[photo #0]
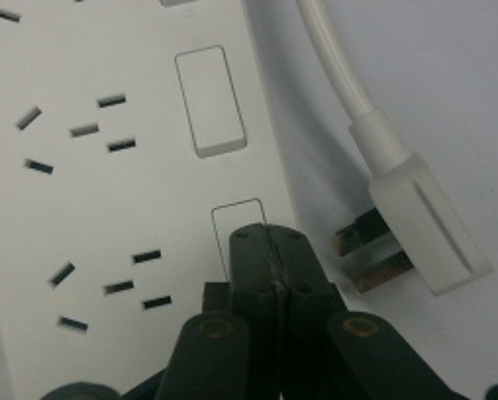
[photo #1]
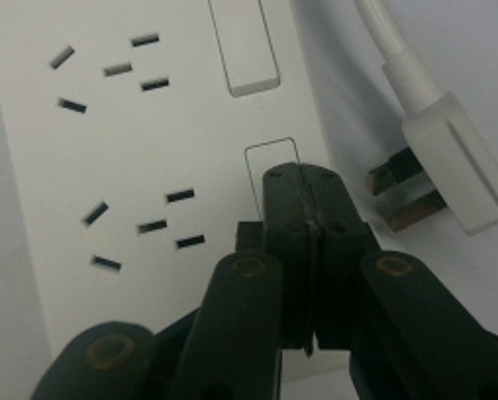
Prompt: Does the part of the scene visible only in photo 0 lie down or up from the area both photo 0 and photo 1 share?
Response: Up

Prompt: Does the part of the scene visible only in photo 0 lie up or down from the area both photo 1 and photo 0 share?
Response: Up

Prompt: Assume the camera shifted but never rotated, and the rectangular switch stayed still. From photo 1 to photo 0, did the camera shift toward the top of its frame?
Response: Yes

